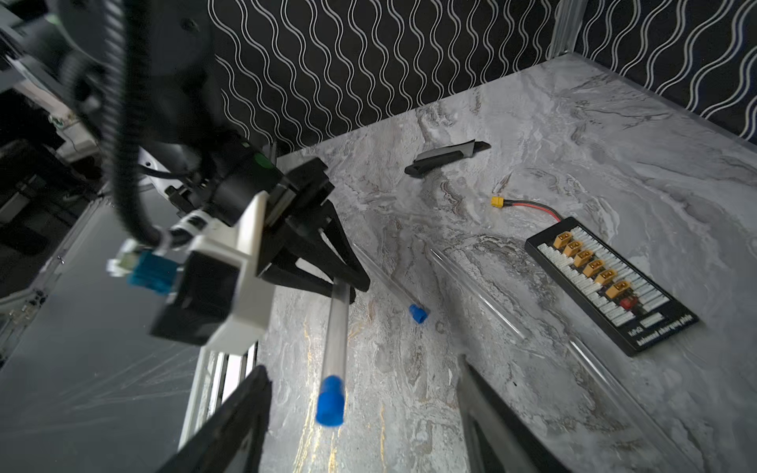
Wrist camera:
fingertip plane to the bare tube at (474, 290) = 20.0 centimeters
the bare tube at (474, 290) horizontal offset from tool tip = 13.0 centimeters to the right
